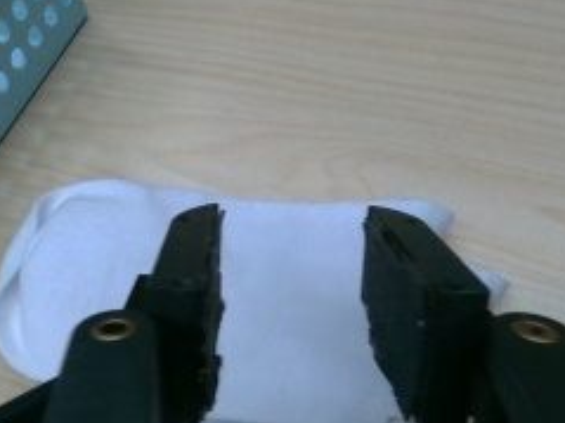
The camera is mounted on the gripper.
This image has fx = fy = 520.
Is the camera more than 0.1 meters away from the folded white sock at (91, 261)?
Yes.
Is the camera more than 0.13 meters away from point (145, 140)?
Yes.
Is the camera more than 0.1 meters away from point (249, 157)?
Yes.
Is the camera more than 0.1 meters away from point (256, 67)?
Yes.
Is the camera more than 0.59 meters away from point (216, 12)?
No.
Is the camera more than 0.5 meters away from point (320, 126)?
No.
